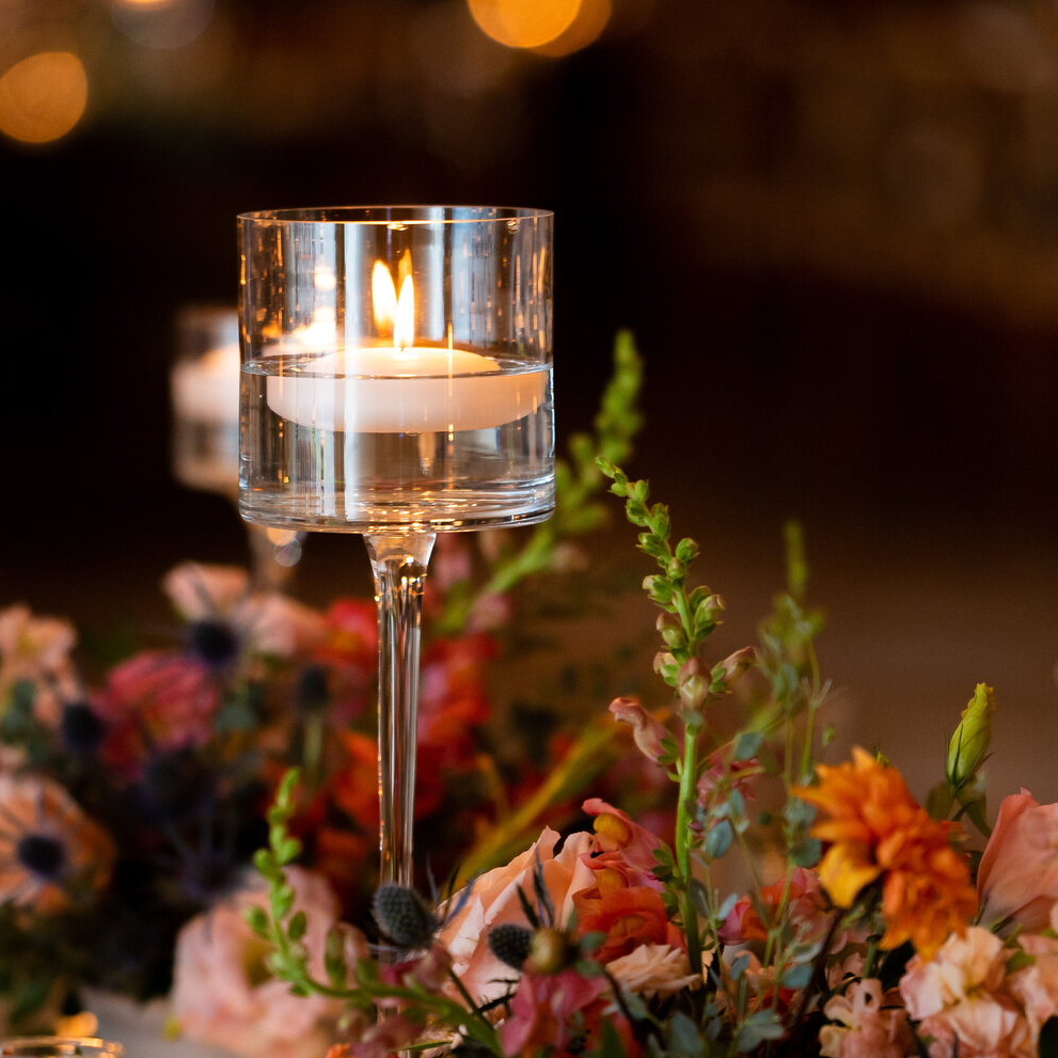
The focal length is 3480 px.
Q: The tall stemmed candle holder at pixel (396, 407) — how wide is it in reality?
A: 10.5cm
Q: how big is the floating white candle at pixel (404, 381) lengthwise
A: 9.3cm
